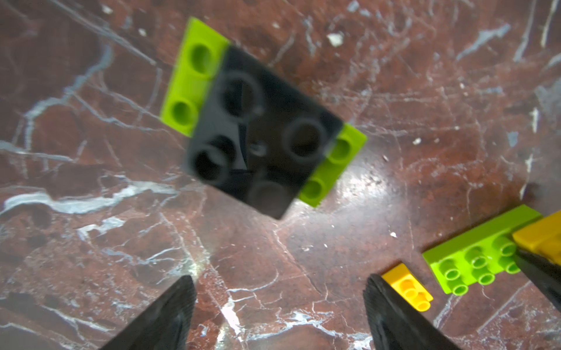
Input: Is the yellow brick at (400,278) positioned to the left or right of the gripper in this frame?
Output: right
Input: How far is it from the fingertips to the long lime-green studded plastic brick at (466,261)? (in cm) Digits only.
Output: 12.2
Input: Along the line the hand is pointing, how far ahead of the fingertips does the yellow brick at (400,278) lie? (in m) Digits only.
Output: 0.027
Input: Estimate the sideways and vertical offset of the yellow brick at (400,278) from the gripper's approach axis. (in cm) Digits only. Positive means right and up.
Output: (8.1, -3.1)
